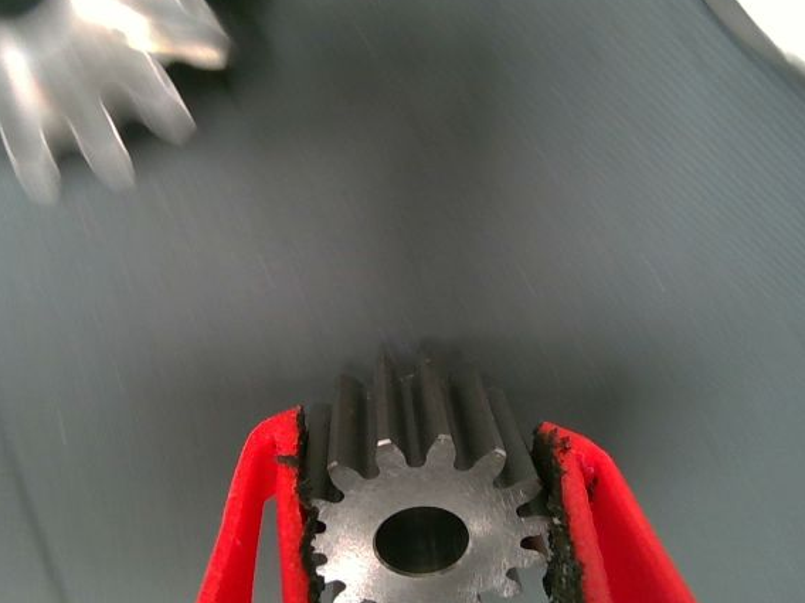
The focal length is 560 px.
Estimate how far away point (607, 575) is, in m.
0.075
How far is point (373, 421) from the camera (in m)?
0.090
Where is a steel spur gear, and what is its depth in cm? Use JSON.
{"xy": [423, 456], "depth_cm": 8.0}
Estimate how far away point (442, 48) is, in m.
0.090
